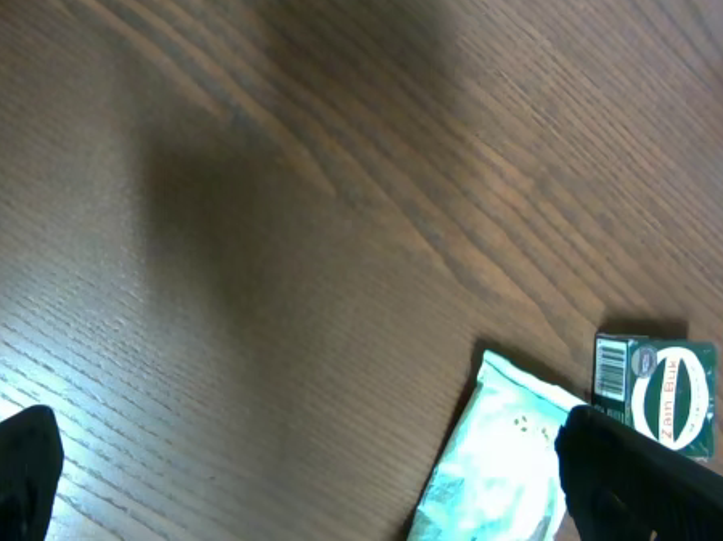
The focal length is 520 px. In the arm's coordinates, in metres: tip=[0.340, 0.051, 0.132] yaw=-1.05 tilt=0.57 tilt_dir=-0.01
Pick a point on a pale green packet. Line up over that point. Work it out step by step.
Pale green packet: pixel (495, 495)
Where the gripper would land: (203, 336)
Error right in the picture ≈ 0.131 m
Error up in the picture ≈ -0.074 m
Picture right, in the arm's axes = (cos(yaw), sin(yaw)) = (cos(-1.05), sin(-1.05)) = (0.498, -0.867)
Picture up, in the arm's axes = (-sin(yaw), cos(yaw)) = (0.867, 0.498)
Move = error right × picture right + error up × picture up = 0.131 × (0.498, -0.867) + (-0.074) × (0.867, 0.498) = (0.001, -0.150) m
New position = tip + move = (0.340, 0.051) + (0.001, -0.150) = (0.341, -0.099) m
Distance to move = √(0.001² + (-0.150)²) = 0.150 m
Lined up before the move (within 0.02 m)? 0.150 ≥ 0.02, so no
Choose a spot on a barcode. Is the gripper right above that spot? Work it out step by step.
Barcode: pixel (609, 378)
Where the gripper would land: (203, 336)
Error right in the picture ≈ 0.214 m
Error up in the picture ≈ -0.027 m
Picture right, in the arm's axes = (cos(yaw), sin(yaw)) = (cos(-1.05), sin(-1.05)) = (0.498, -0.867)
Picture up, in the arm's axes = (-sin(yaw), cos(yaw)) = (0.867, 0.498)
Move = error right × picture right + error up × picture up = 0.214 × (0.498, -0.867) + (-0.027) × (0.867, 0.498) = (0.083, -0.199) m
New position = tip + move = (0.340, 0.051) + (0.083, -0.199) = (0.423, -0.148) m
Distance to move = √(0.083² + (-0.199)²) = 0.216 m
Lined up (within 0.02 m)? 0.216 ≥ 0.02, so no
